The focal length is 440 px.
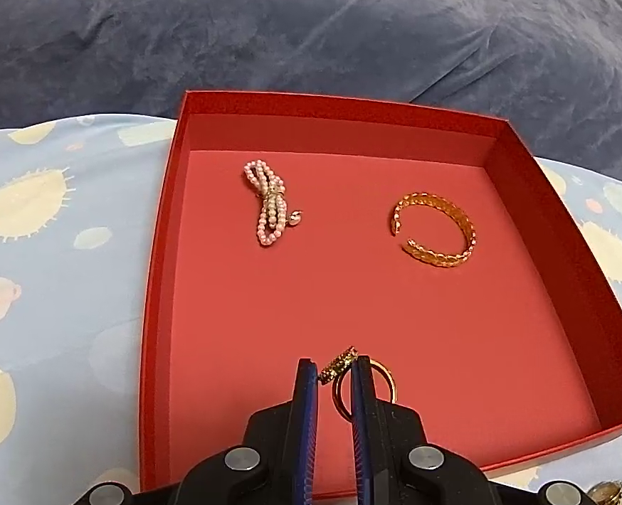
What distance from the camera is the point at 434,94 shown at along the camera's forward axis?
74.3 centimetres

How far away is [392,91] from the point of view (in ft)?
2.39

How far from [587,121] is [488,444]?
87.1cm

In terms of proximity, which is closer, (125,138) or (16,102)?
(125,138)

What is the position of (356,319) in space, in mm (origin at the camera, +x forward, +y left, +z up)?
(235, -24, -36)

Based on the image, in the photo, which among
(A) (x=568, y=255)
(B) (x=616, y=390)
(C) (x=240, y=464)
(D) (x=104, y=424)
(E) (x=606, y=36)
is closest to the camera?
(C) (x=240, y=464)

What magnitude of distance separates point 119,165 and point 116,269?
0.09 metres

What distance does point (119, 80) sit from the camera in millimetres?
661

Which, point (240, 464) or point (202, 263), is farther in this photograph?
point (202, 263)

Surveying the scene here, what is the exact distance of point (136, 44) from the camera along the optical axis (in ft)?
2.07

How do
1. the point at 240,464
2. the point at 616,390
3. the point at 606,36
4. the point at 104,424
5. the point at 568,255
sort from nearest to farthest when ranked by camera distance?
the point at 240,464, the point at 104,424, the point at 616,390, the point at 568,255, the point at 606,36

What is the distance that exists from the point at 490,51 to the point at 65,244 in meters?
0.77

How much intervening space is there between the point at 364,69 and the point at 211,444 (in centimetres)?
66.9

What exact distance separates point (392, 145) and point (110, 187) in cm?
20.2

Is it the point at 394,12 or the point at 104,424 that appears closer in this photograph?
the point at 104,424

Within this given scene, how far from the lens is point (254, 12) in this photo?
2.078 ft

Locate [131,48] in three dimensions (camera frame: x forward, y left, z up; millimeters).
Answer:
(632, 300, 338)

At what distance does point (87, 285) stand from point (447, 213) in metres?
0.24

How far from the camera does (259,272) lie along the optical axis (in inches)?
9.62

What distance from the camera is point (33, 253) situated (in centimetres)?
22.3

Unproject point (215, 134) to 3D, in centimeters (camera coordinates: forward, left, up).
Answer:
(29.3, 6.7, 8.2)

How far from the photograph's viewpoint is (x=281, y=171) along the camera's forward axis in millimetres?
300

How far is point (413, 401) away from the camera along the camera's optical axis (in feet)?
0.68
